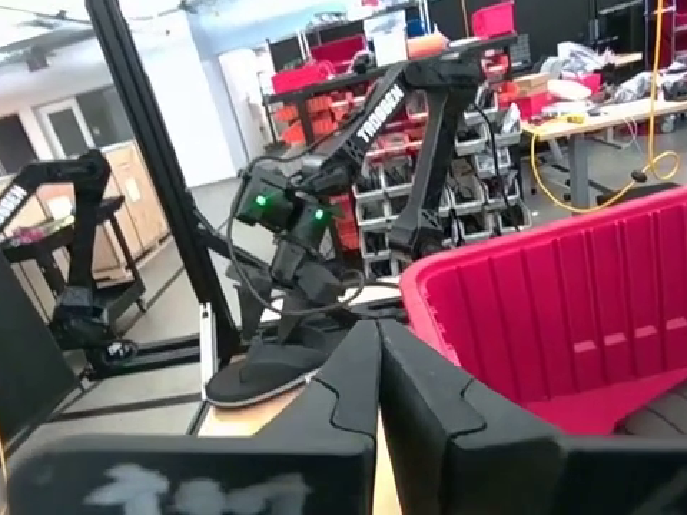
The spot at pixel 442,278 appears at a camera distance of 46.0 cm.
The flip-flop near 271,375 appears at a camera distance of 64.2 cm.
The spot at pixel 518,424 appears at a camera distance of 5.9 cm.
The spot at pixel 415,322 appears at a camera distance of 38.1 cm.
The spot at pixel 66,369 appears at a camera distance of 248.0 cm.
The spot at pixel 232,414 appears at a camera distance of 63.5 cm.
